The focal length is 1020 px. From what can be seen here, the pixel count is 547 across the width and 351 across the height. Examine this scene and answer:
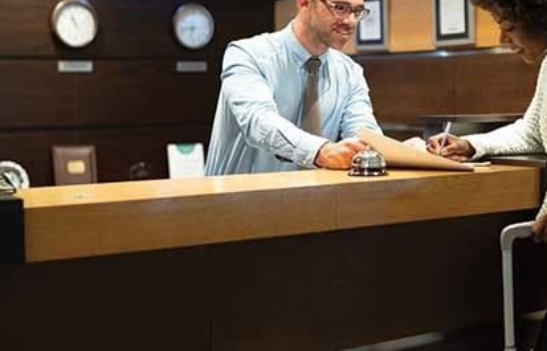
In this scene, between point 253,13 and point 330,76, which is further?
point 253,13

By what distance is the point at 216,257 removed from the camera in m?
2.17

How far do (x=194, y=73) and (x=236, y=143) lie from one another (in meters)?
4.24

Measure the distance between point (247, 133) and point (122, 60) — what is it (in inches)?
170

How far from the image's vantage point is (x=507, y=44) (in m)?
2.31

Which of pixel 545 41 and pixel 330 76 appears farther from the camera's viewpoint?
pixel 330 76

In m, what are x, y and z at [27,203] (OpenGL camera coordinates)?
(-0.46, -0.05, -1.91)

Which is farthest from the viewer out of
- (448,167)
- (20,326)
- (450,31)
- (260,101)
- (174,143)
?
(174,143)

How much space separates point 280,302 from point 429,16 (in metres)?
4.39

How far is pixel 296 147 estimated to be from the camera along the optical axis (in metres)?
2.76

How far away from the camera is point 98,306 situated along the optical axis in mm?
2019

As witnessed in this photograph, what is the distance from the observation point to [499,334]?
8.84 ft

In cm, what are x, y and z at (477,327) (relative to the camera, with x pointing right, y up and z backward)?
(53, -39, -264)

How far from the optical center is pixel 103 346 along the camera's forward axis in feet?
6.67

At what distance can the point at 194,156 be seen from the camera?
7.34m

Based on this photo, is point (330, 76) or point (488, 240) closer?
point (488, 240)

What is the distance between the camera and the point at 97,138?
7003 mm

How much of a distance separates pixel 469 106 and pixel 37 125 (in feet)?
9.23

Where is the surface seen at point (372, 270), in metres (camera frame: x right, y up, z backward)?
(0.24, -0.23, -2.42)

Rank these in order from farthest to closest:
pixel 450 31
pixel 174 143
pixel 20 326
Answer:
1. pixel 174 143
2. pixel 450 31
3. pixel 20 326

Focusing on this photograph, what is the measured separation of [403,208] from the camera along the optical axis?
2356mm

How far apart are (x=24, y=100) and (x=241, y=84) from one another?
3.97m

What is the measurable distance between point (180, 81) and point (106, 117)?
0.66 m
